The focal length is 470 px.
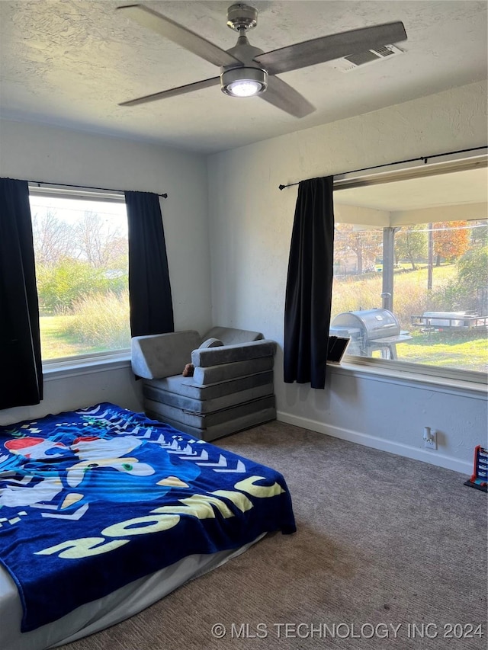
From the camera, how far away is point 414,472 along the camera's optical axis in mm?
3275

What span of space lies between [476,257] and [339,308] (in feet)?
3.95

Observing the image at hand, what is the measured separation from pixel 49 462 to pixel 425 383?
8.55ft

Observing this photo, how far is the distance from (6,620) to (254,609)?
977 mm

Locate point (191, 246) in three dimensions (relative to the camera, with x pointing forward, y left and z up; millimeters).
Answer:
(4852, 542, 815)

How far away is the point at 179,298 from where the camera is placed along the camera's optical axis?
4781 mm

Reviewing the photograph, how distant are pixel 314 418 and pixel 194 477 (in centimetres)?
176

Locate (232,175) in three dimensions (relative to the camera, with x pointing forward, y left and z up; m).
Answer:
(4.66, 0.11, 1.49)

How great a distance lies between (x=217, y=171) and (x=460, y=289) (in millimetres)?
2682

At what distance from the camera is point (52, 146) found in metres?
3.83

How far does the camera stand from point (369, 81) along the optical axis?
292 centimetres

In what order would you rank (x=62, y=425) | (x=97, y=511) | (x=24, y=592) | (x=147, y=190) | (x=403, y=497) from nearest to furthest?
(x=24, y=592)
(x=97, y=511)
(x=403, y=497)
(x=62, y=425)
(x=147, y=190)

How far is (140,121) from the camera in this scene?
146 inches

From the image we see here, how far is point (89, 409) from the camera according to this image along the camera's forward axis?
13.1 ft

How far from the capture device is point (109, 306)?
14.4ft

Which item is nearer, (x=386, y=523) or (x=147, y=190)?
(x=386, y=523)

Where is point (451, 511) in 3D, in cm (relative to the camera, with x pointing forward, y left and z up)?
(277, -123, -111)

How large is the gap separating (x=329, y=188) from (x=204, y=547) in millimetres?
2814

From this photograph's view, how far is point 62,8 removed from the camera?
2.05 m

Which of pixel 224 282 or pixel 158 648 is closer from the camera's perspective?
pixel 158 648

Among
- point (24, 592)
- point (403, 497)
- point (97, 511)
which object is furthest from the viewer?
point (403, 497)

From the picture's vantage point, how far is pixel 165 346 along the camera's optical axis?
432 centimetres

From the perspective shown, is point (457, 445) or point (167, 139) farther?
point (167, 139)
